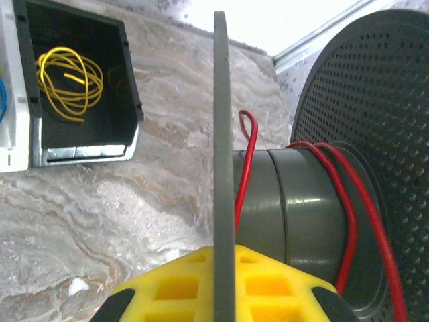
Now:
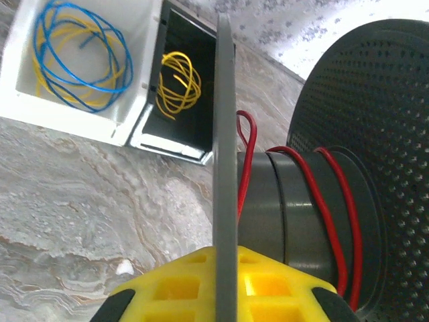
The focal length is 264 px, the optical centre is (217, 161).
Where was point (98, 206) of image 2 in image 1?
[24, 238]
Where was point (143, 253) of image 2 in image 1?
[93, 265]
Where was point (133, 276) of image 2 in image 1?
[90, 290]
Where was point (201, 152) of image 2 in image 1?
[123, 147]
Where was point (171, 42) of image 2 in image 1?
[47, 37]
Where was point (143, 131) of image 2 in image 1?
[44, 147]
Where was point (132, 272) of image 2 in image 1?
[87, 287]
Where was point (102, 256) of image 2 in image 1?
[47, 285]
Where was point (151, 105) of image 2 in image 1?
[39, 119]
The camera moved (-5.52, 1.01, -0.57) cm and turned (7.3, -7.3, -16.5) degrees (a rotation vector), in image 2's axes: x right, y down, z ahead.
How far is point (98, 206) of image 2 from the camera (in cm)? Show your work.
In image 1: (24, 238)
Lens distortion: small
Corrected for the turn = (24, 238) rotated by (-7.3, 7.3, 16.5) degrees = (49, 216)
Shift in x = 49 - 98 = -49 px
Pixels from centre = 49 - 217 = -168 px
Depth = (focal length * move right - pixels from centre * move ahead) / shift = (264 * (-5.52) - (-168) * (-0.57)) / (-49) = (-1457.28 - 95.76) / (-49) = -1553.04 / (-49) = 31.7 cm
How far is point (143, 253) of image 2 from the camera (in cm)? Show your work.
In image 1: (93, 265)
Lens distortion: small
Corrected for the turn = (93, 265) rotated by (-7.3, 7.3, 16.5) degrees = (98, 263)
Shift in x = 98 - 143 = -45 px
Pixels from centre = 98 - 217 = -119 px
Depth = (focal length * move right - pixels from centre * move ahead) / shift = (264 * (-5.52) - (-119) * (-0.57)) / (-45) = (-1457.28 - 67.83) / (-45) = -1525.11 / (-45) = 33.9 cm
